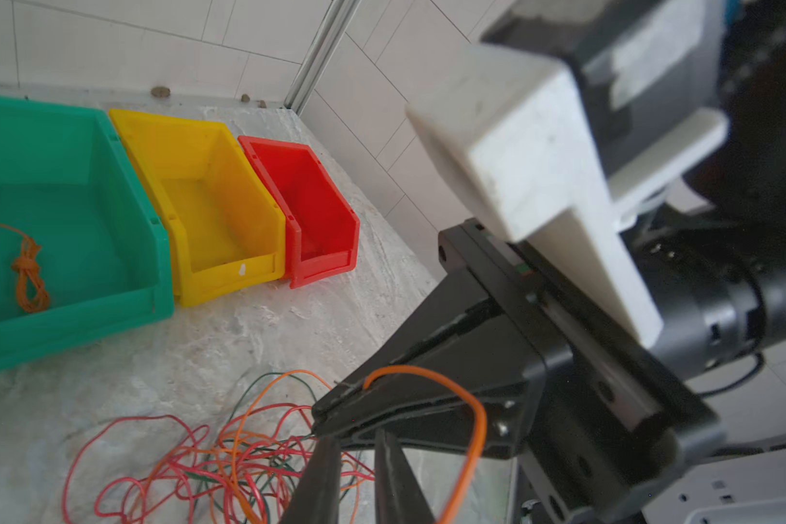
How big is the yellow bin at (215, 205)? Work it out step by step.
Actual span ≈ 17.8 cm
Edges: (179, 119), (241, 287)
Apparent span = √((241 - 179)² + (287 - 119)²) = 179 px
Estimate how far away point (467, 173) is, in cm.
6.1
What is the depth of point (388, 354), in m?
0.13
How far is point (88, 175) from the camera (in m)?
0.31
